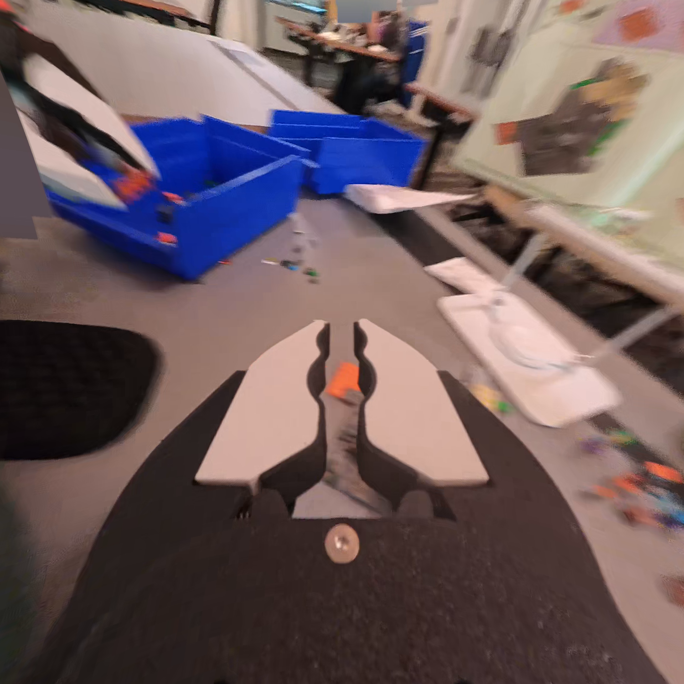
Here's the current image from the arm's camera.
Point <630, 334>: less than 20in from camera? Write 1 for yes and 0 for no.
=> 1
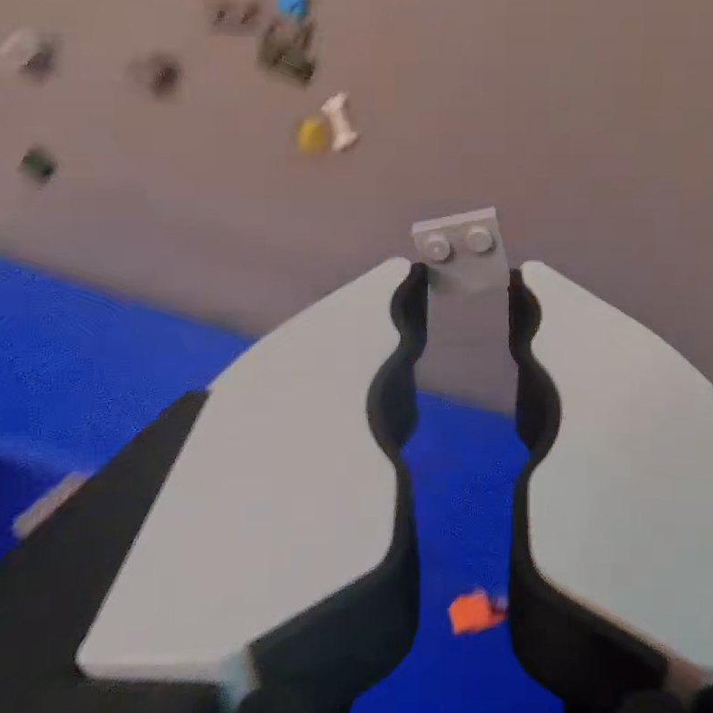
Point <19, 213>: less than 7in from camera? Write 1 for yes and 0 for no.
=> 0
